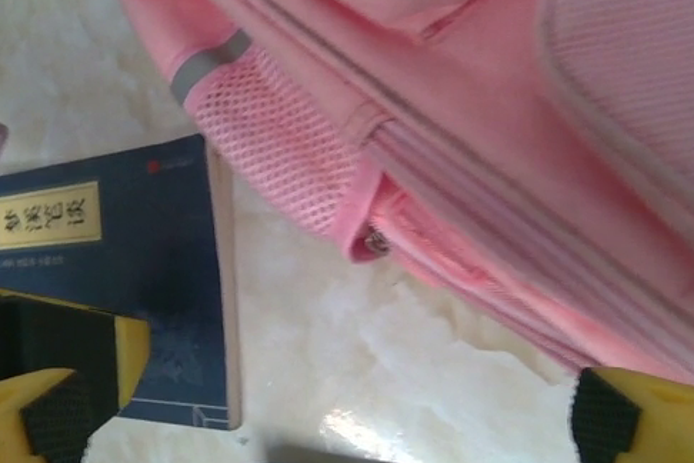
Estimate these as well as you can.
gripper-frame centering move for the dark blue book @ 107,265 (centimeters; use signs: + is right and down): (-11, 9)
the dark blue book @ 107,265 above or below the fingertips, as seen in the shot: above
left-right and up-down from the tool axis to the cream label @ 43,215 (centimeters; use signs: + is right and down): (-16, 8)
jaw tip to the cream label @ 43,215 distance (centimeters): 27
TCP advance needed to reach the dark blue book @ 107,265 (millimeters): 174
